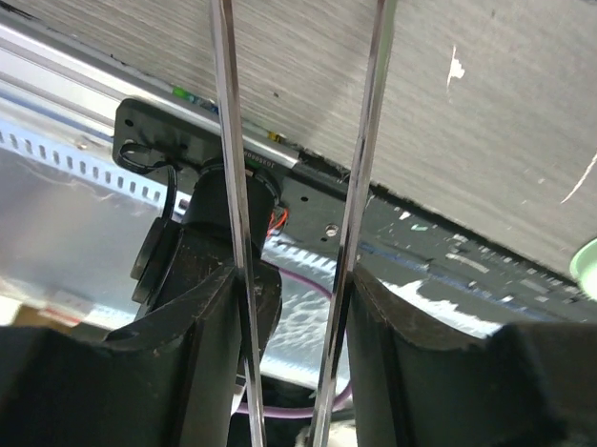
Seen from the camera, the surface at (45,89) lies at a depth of 261 mm.
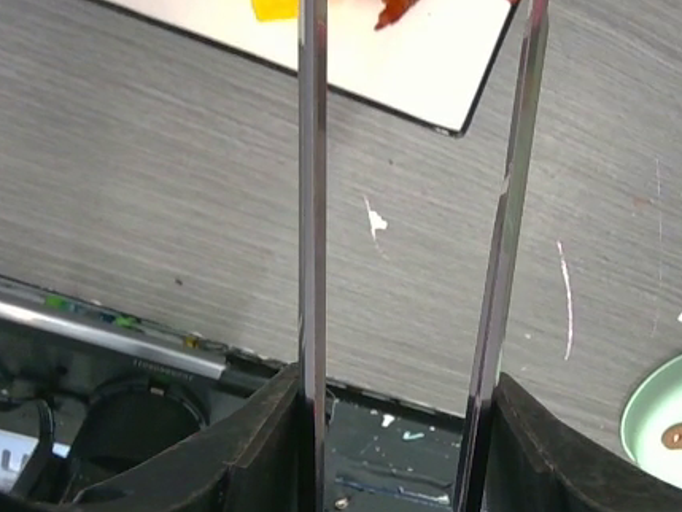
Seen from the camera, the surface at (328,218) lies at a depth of 315 mm.
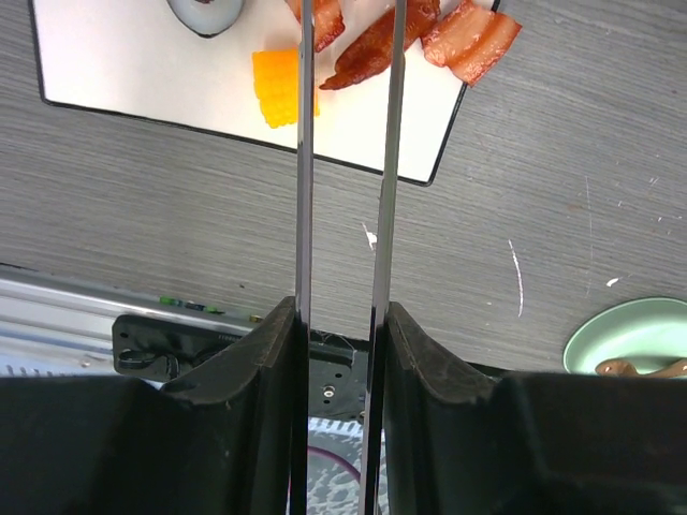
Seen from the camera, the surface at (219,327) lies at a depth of 346 mm.
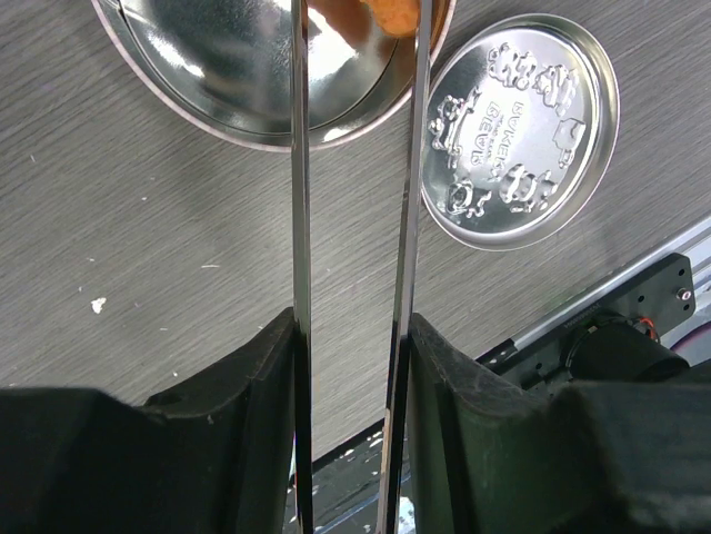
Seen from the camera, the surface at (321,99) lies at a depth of 227 mm.
